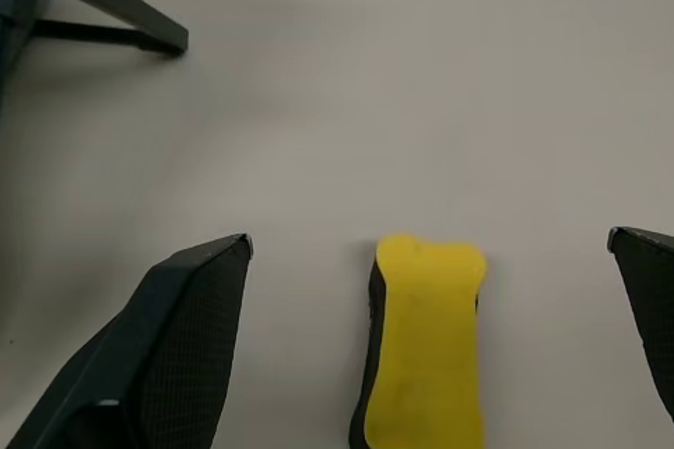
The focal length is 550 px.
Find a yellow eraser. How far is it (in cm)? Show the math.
Pixel: (417, 414)
Edges: (368, 351), (478, 362)
Apparent size = √((478 - 368)² + (362 - 351)²) = 111 px
Real size ≈ 3.2 cm
Depth = focal length · real size / apparent size = 550 · 3.2 / 111 = 15.9 cm
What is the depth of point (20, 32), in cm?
15.2
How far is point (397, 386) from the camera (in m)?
0.15
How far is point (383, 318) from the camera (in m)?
0.17
